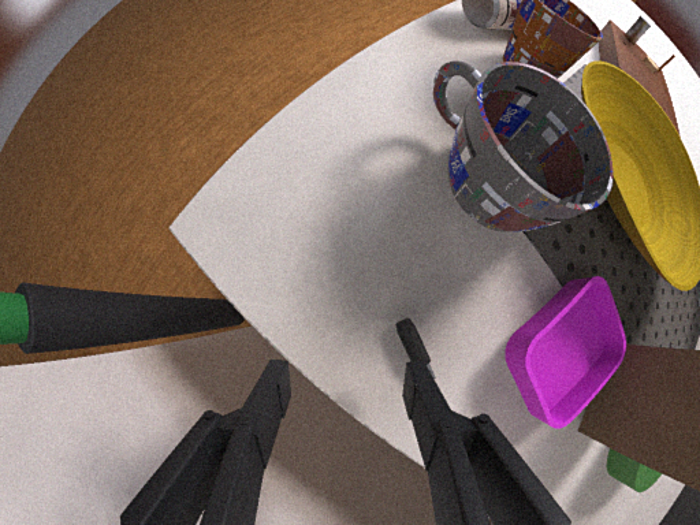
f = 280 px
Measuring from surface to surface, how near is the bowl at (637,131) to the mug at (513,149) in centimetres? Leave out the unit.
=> 1.4
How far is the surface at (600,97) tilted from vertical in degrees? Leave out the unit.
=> 49
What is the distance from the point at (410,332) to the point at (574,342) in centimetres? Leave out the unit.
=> 14.4
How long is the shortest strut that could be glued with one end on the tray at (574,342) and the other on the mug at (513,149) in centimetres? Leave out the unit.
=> 5.4
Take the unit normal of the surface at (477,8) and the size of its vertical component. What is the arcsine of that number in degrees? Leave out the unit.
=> 0
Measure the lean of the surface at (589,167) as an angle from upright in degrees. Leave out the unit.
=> 1
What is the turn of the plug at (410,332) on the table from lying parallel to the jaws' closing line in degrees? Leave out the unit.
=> 64
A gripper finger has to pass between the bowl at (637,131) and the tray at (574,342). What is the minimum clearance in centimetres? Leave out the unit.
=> 3.9
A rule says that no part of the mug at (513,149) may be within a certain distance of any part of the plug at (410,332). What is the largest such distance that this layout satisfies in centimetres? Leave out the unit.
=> 8.0
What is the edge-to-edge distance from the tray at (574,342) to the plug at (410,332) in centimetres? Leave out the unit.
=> 5.6
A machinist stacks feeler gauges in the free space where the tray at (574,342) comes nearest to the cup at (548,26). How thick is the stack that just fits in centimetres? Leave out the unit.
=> 19.0
